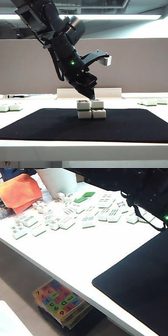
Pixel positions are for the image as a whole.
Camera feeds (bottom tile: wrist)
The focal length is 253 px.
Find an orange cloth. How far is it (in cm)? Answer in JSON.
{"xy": [20, 191], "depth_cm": 101.4}
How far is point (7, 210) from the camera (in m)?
1.041
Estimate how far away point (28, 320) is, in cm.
158.4
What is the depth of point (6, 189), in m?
1.001
